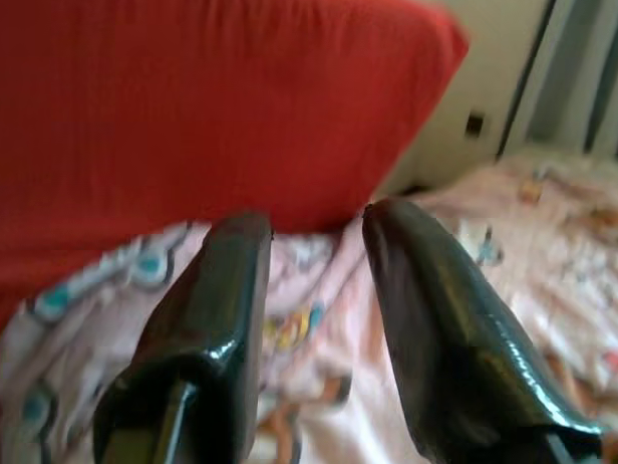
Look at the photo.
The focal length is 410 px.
Of the two, the point at (x=543, y=296) and the point at (x=263, y=146), which is closest to the camera? -> point at (x=263, y=146)
Of the two, the point at (x=105, y=24) and the point at (x=135, y=116), which is closest to the camera? -> point at (x=105, y=24)
Of the two, the point at (x=118, y=99) and the point at (x=341, y=221), which is closest to the camera? -> point at (x=118, y=99)
Depth estimate for the point at (x=16, y=126), please. (in centimetres) Round it. Leave out the unit. -> 31
Between the point at (x=105, y=24) and the point at (x=118, y=99), how far is it in centimetres? Round it. Leave out the unit. -> 6
